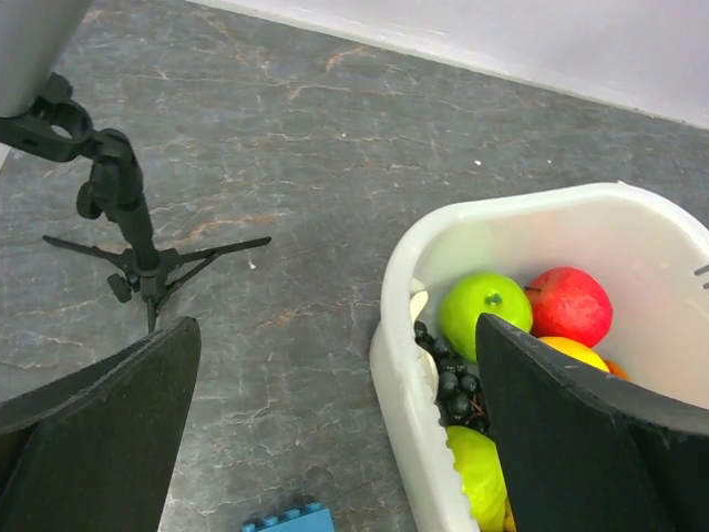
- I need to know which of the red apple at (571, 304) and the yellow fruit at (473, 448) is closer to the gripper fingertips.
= yellow fruit
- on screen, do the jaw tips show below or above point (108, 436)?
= above
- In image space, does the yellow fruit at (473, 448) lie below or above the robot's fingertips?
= below
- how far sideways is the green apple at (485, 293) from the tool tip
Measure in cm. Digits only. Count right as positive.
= 11.9
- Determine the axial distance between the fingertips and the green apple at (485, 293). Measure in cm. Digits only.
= 14.9
